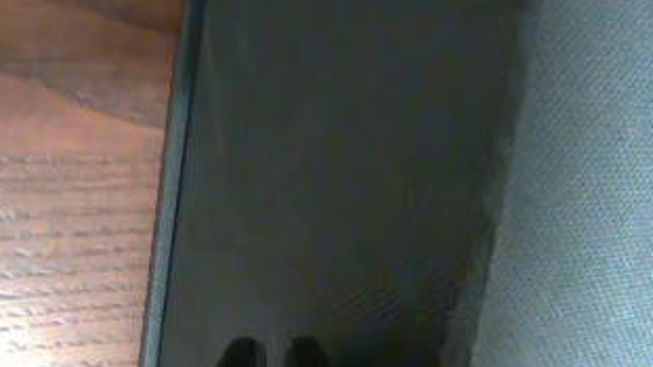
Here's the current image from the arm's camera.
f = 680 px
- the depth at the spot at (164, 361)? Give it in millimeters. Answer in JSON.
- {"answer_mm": 143}
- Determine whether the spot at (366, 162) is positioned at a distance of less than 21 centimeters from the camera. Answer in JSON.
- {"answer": true}
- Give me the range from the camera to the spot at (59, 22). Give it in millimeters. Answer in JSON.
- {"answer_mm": 119}
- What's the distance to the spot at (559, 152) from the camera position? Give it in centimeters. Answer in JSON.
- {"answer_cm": 8.5}
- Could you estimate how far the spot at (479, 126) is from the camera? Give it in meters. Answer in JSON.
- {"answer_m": 0.081}
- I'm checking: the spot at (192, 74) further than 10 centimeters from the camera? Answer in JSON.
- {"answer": true}
